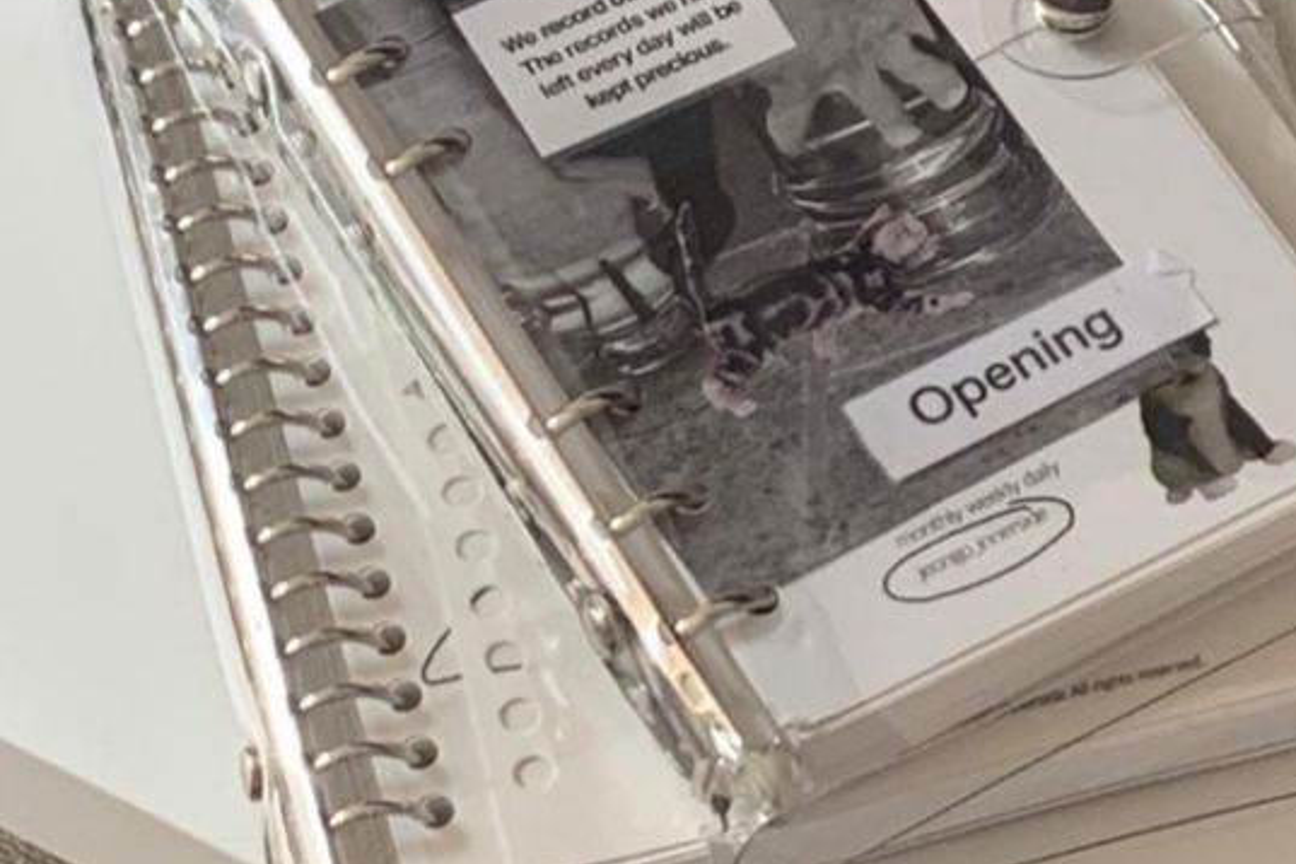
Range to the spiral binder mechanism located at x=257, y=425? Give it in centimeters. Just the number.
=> 65.2
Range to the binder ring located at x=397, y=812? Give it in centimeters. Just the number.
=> 61.3
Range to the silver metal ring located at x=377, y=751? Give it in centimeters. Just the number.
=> 61.9
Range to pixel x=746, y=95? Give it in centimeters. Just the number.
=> 66.0
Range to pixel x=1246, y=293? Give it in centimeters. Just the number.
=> 63.8
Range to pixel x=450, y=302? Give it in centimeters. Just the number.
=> 63.7
